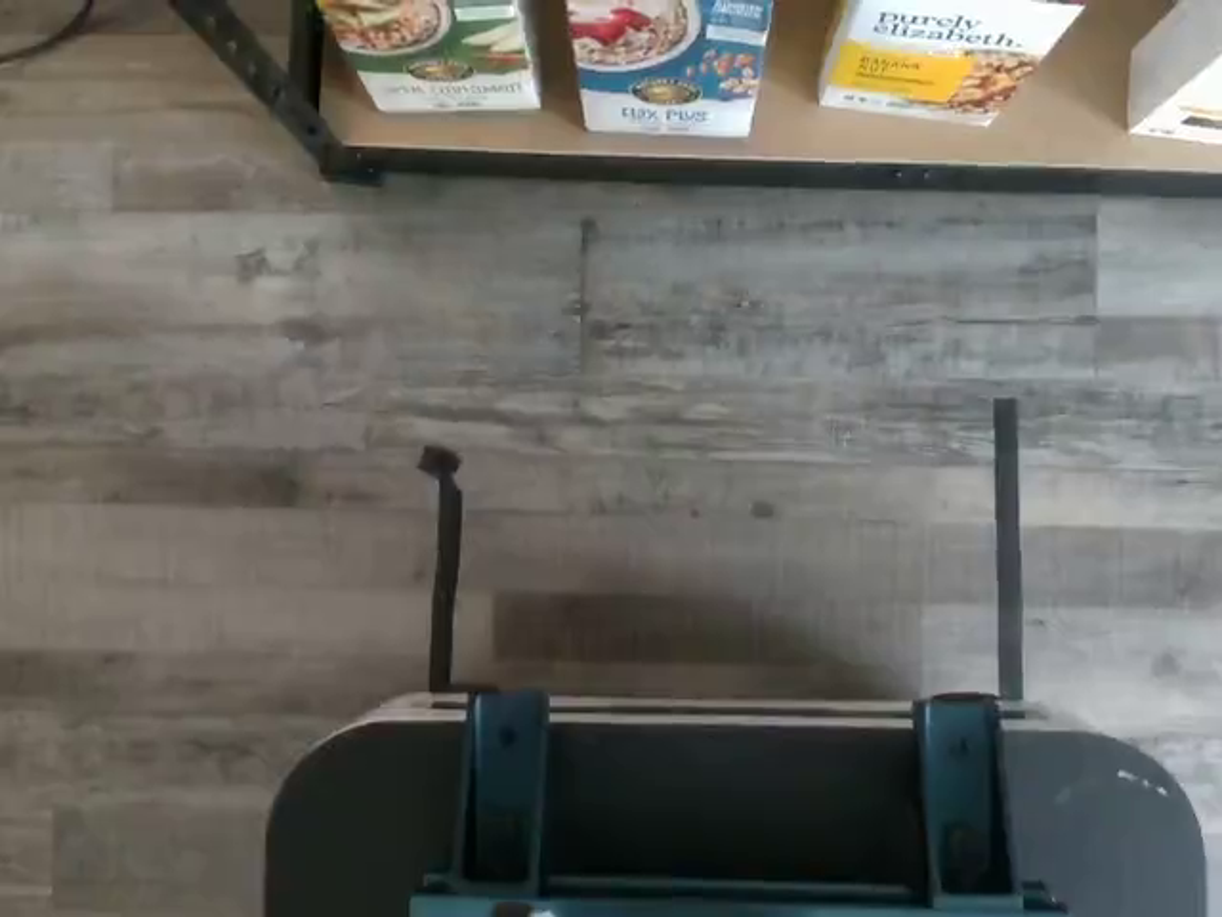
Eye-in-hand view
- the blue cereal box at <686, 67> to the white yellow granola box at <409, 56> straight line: 188 millimeters
